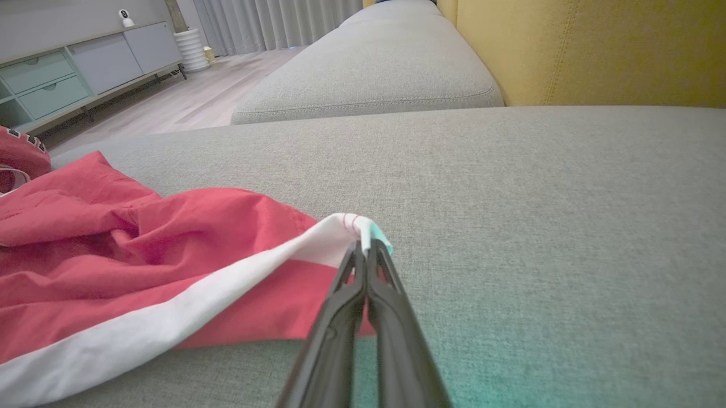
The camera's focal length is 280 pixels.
(1) distance camera the point at x=662, y=332
I need it in centimeters. No need to be exact. Answer in a sentence.
Solution: It's roughly 11 centimeters from the lens.
(2) How far back from the lens is the point at x=169, y=284, in centimeters? No need to be exact. Answer in a sentence.
Solution: I'd say 13 centimeters.
(3) I need to know: is the point at x=511, y=119 nearer the camera than the point at x=102, y=287 is? (Y/N)
Solution: N
(4) Which of these is closer to the viewer: the point at x=240, y=50 or the point at x=117, y=18? Tell me briefly.
Solution: The point at x=117, y=18.
(5) Could you tell me how far apart the point at x=662, y=332 and the point at x=102, y=287 really are, in centimeters? No need to be exact. Answer in a sentence.
Solution: I'd say 25 centimeters.
(6) depth from camera for the point at x=477, y=358
I need it in centimeters. No need to be exact. Answer in a sentence.
Solution: I'd estimate 11 centimeters.
